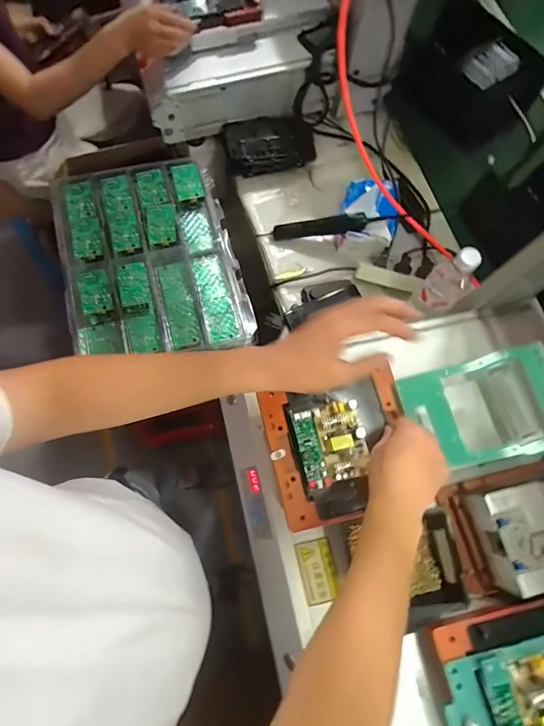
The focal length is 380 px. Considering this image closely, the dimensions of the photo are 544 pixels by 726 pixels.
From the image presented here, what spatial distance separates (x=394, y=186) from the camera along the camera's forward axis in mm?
852

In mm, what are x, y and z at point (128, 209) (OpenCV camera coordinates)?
(-336, -355, 857)

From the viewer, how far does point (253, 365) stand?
15.76 inches

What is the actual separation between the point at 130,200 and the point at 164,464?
37.62 inches

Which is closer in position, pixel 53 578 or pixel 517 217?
pixel 53 578

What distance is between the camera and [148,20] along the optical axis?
74.4 cm

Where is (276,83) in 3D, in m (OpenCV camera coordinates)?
(0.005, -0.639, 0.881)

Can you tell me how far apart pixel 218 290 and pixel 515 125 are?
817 millimetres

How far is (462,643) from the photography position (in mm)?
468

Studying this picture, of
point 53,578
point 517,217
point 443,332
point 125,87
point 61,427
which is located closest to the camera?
point 53,578

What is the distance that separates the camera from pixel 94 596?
0.923 ft

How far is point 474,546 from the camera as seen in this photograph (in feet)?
1.817

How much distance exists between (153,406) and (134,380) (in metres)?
0.036

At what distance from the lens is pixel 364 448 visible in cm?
52.9

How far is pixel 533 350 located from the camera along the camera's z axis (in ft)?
1.742

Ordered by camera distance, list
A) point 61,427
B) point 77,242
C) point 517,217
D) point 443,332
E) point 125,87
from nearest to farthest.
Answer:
point 61,427 < point 443,332 < point 77,242 < point 517,217 < point 125,87

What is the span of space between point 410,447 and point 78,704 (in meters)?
0.372

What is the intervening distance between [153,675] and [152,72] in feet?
3.465

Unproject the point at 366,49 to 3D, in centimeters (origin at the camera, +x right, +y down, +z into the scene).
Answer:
(19.0, -64.5, 81.3)

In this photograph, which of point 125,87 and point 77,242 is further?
point 125,87

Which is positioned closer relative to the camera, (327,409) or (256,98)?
(327,409)

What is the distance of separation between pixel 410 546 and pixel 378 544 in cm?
3.2

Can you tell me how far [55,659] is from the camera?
9.15 inches
